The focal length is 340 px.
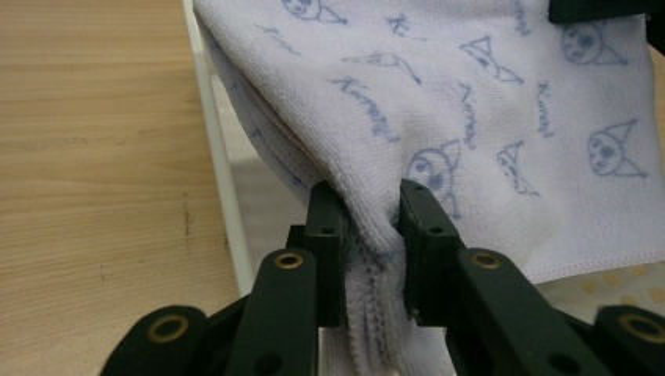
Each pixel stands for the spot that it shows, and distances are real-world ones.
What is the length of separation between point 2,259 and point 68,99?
0.375ft

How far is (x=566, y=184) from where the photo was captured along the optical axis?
164 mm

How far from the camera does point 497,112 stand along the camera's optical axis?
0.141m

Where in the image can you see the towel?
(471, 118)

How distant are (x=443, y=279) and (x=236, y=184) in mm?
167

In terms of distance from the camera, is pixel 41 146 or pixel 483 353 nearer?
pixel 483 353

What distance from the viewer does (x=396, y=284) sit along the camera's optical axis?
8.8 centimetres

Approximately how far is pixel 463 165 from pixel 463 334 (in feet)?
0.222

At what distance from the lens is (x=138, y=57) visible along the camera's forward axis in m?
0.264

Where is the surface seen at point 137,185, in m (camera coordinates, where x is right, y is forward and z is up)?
(-0.119, 0.206, 0.002)

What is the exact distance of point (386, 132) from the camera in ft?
0.324

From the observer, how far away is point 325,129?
0.298 ft

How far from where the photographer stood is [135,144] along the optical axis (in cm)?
22.1

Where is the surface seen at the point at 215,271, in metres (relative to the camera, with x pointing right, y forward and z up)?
(-0.065, 0.187, -0.046)

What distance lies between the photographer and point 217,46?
10.5 cm

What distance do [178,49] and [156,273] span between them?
0.625ft

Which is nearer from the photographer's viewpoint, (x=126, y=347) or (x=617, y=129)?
(x=126, y=347)

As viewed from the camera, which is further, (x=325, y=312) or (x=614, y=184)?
(x=614, y=184)
